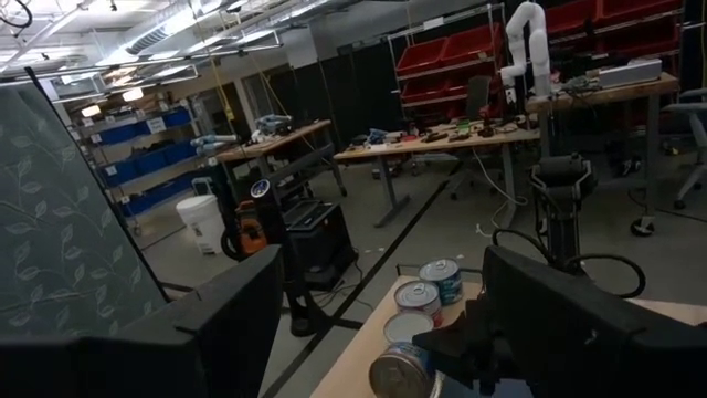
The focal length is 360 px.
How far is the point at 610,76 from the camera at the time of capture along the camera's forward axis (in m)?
2.17

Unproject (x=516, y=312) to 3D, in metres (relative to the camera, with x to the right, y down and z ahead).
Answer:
(0.041, 0.028, 0.090)

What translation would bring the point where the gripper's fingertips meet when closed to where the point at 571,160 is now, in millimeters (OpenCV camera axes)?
(326, -83, 442)

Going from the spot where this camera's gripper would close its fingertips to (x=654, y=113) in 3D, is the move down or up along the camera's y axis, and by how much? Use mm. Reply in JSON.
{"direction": "up", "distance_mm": 535}

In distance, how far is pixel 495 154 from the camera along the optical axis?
358.7 centimetres

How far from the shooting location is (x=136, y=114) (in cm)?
533.3

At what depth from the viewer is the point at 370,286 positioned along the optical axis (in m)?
2.62

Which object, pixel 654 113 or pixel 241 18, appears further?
pixel 241 18

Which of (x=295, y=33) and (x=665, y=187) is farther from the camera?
(x=295, y=33)

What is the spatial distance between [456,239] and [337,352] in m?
1.40

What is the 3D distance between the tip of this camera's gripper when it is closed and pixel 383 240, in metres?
3.16

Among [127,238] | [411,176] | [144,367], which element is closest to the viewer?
[144,367]

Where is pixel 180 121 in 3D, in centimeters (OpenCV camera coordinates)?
(-278.5, -129.0, 565.1)

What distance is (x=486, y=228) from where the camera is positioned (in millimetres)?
2970

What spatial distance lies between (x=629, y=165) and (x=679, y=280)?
39.30 inches

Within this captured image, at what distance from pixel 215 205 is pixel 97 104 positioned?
3189 mm

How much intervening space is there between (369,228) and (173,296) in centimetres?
188.1

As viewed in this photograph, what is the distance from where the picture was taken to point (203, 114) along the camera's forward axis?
220.65 inches

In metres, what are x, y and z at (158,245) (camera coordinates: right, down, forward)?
(-2.487, 0.552, 4.477)

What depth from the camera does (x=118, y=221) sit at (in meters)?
1.60

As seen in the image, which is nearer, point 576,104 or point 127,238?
point 127,238

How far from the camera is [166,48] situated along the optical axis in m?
5.60

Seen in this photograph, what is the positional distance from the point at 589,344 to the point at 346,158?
3.34 m

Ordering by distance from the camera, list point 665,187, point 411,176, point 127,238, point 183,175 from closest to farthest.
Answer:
point 127,238, point 665,187, point 411,176, point 183,175

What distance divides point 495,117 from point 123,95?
5363 millimetres

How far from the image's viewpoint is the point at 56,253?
1399 millimetres

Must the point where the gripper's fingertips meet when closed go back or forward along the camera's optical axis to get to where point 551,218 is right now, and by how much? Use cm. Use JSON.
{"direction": "forward", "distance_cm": 39.4}
